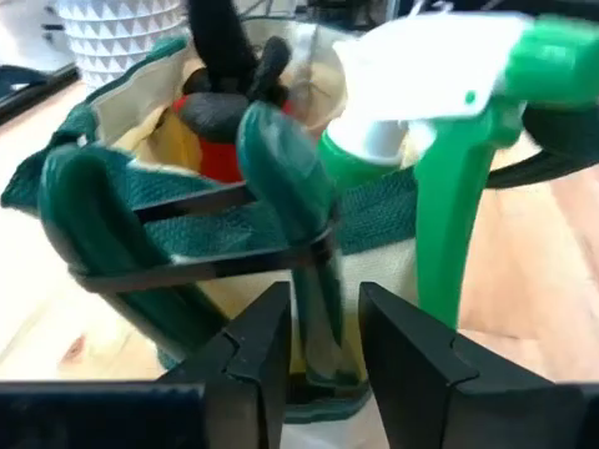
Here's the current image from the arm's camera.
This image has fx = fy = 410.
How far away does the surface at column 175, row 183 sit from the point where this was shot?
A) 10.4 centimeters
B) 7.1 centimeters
A
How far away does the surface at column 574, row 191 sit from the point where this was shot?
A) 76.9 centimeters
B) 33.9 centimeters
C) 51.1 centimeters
B
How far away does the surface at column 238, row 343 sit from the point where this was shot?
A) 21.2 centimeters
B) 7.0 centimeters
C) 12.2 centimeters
B
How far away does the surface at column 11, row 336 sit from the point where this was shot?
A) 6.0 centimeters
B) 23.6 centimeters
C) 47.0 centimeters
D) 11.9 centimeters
B
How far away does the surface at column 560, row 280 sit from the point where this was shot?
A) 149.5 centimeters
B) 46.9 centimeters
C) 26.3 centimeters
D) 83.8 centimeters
C
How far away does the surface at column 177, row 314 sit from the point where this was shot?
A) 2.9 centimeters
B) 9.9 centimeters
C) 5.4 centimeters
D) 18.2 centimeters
B
